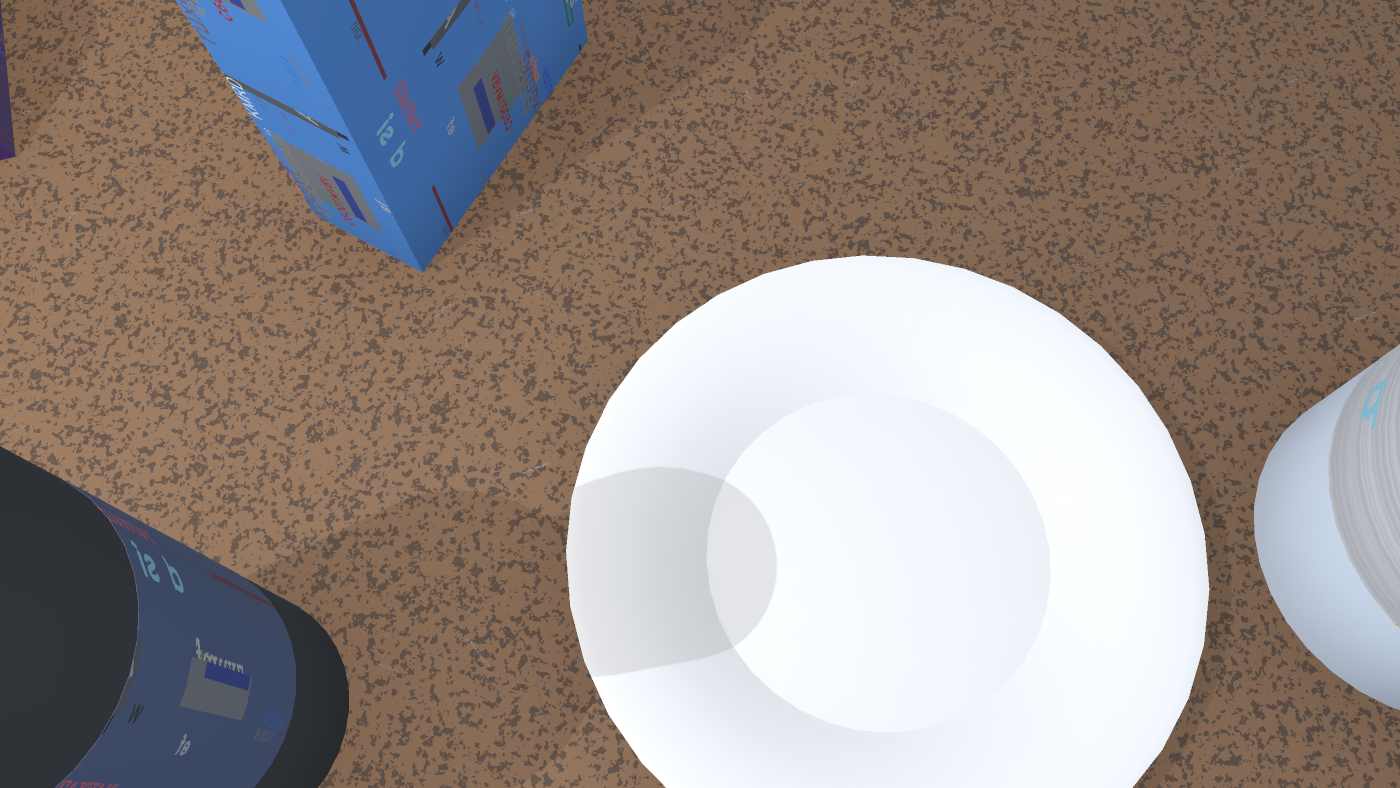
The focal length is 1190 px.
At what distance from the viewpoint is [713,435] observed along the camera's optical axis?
1.013ft

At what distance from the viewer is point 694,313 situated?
1.019 feet

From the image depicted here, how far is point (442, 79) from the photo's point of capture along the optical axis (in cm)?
29.3

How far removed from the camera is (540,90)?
1.137ft

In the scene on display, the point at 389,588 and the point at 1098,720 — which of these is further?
the point at 389,588

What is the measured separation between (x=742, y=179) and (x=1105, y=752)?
179 mm

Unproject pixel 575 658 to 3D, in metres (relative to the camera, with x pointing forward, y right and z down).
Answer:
(0.298, -0.031, 0.066)

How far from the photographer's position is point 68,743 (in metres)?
0.174

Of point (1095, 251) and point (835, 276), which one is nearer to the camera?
point (835, 276)

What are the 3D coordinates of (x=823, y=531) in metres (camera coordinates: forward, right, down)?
(0.304, 0.031, 0.035)

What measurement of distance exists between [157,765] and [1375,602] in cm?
24.8

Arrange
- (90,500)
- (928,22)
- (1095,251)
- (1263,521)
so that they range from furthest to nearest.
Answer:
(928,22), (1095,251), (1263,521), (90,500)

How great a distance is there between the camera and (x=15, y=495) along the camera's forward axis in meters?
0.166

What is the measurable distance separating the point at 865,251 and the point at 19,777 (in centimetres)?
23.9

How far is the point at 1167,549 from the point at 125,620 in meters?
0.228

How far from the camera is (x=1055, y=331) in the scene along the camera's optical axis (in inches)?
12.14

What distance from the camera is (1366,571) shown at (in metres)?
0.259
